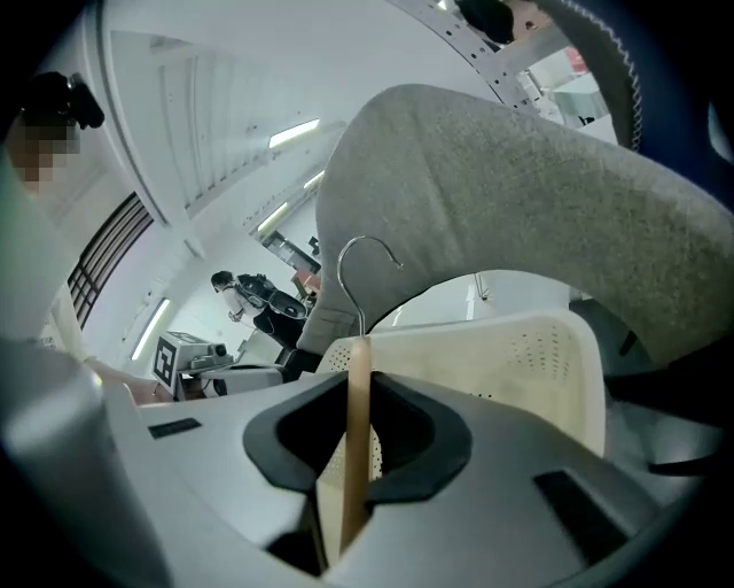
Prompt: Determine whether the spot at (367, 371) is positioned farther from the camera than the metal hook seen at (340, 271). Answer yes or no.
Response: No.

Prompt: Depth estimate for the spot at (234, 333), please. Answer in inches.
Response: Roughly 109.4 inches from the viewpoint.

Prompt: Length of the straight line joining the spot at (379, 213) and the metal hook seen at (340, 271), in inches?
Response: Roughly 4.8 inches in a straight line.

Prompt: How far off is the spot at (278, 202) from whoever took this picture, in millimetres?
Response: It's roughly 4276 millimetres from the lens.

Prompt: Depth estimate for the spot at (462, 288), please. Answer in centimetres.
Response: The spot at (462, 288) sits about 118.6 centimetres away.

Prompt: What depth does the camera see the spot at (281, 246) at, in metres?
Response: 5.635 metres from the camera.

